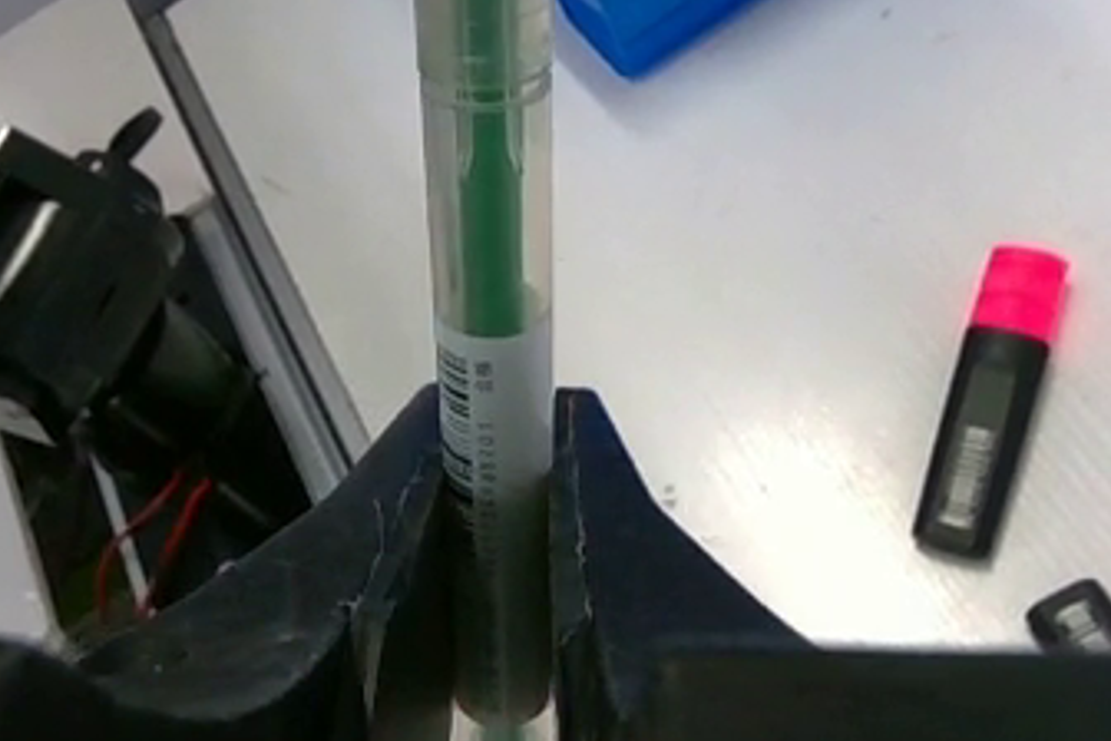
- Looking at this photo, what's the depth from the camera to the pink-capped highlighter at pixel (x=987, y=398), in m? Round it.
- 0.41 m or so.
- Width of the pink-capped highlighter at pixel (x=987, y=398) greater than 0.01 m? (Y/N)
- Y
